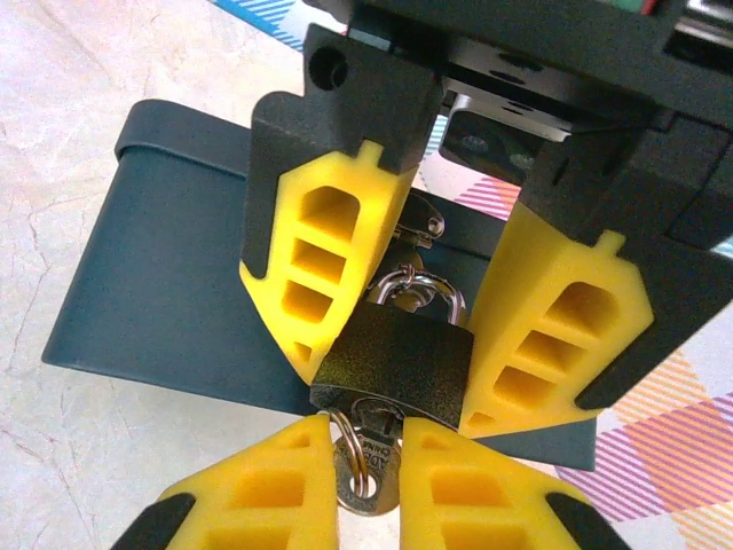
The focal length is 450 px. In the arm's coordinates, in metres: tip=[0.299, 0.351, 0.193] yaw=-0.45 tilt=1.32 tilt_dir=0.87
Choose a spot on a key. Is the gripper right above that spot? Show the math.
Key: pixel (364, 472)
Spot straight below the gripper: (359, 450)
Error right in the picture ≈ 0.002 m
Error up in the picture ≈ -0.004 m
Picture right, in the arm's axes = (cos(yaw), sin(yaw)) = (cos(-0.45), sin(-0.45)) = (0.900, -0.435)
Picture up, in the arm's axes = (-sin(yaw), cos(yaw)) = (0.435, 0.900)
Move = error right * picture right + error up * picture up = 0.002 * (0.900, -0.435) + (-0.004) * (0.435, 0.900) = (0.000, -0.004) m
Goal = tip + move = (0.299, 0.351) + (0.000, -0.004) = (0.299, 0.347) m
Length of the move = sqrt(0.000^2 + (-0.004)^2) = 0.004 m
Lined up (within 0.02 m)? 0.004 < 0.02, so yes
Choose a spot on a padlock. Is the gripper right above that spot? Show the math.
Padlock: pixel (395, 364)
Spot straight below the gripper: (359, 450)
Error right in the picture ≈ -0.002 m
Error up in the picture ≈ 0.015 m
Picture right, in the arm's axes = (cos(yaw), sin(yaw)) = (cos(-0.45), sin(-0.45)) = (0.900, -0.435)
Picture up, in the arm's axes = (-sin(yaw), cos(yaw)) = (0.435, 0.900)
Move = error right * picture right + error up * picture up = -0.002 * (0.900, -0.435) + 0.015 * (0.435, 0.900) = (0.005, 0.014) m
Goal = tip + move = (0.299, 0.351) + (0.005, 0.014) = (0.304, 0.365) m
Length of the move = sqrt(0.005^2 + 0.014^2) = 0.015 m
Lined up (within 0.02 m)? 0.015 < 0.02, so yes
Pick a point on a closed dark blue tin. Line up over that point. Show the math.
Closed dark blue tin: pixel (172, 285)
Spot straight below the gripper: (359, 450)
Error right in the picture ≈ -0.041 m
Error up in the picture ≈ 0.040 m
Picture right, in the arm's axes = (cos(yaw), sin(yaw)) = (cos(-0.45), sin(-0.45)) = (0.900, -0.435)
Picture up, in the arm's axes = (-sin(yaw), cos(yaw)) = (0.435, 0.900)
Move = error right * picture right + error up * picture up = -0.041 * (0.900, -0.435) + 0.040 * (0.435, 0.900) = (-0.020, 0.054) m
Goal = tip + move = (0.299, 0.351) + (-0.020, 0.054) = (0.279, 0.405) m
Length of the move = sqrt((-0.020)^2 + 0.054^2) = 0.058 m
Lined up to begin with (within 0.02 m)? 0.058 >= 0.02, so no
